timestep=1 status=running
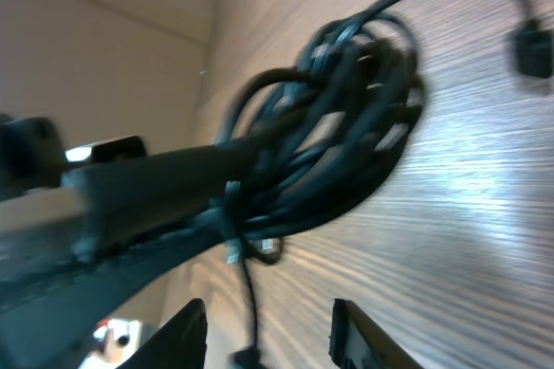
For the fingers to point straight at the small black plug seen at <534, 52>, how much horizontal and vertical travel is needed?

12.3 centimetres to the right; 6.4 centimetres up

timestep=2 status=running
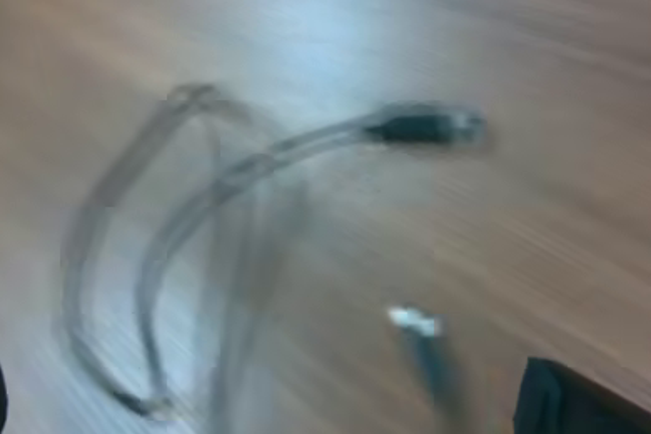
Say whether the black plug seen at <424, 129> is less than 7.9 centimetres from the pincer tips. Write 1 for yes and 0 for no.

0

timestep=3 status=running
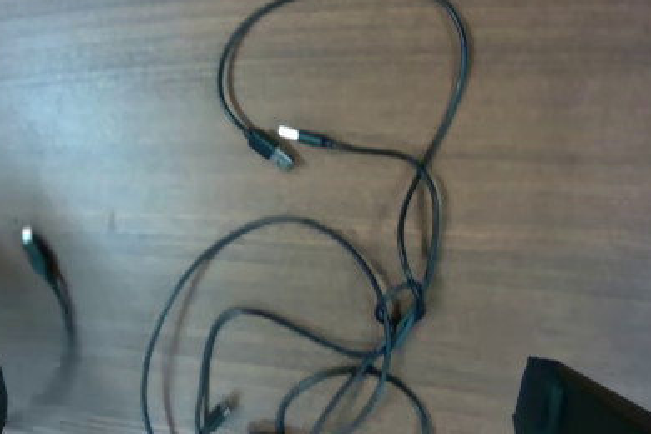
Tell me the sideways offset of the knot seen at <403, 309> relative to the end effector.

7.9 centimetres to the right

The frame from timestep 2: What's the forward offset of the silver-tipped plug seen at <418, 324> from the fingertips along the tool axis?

10.9 centimetres

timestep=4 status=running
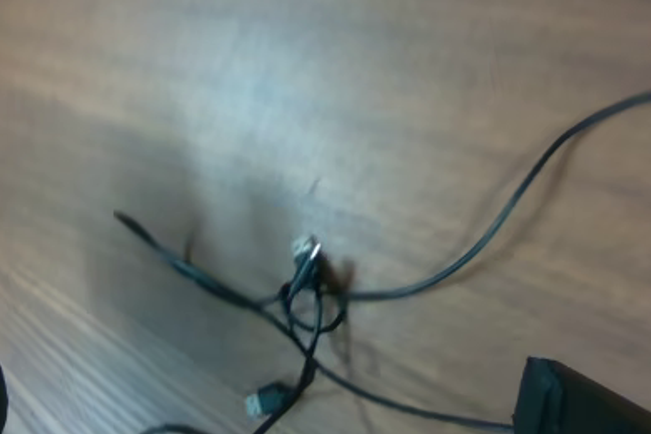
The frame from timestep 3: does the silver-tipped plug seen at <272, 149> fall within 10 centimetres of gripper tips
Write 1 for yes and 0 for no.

0

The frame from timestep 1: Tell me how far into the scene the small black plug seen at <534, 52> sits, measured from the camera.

16.0 centimetres

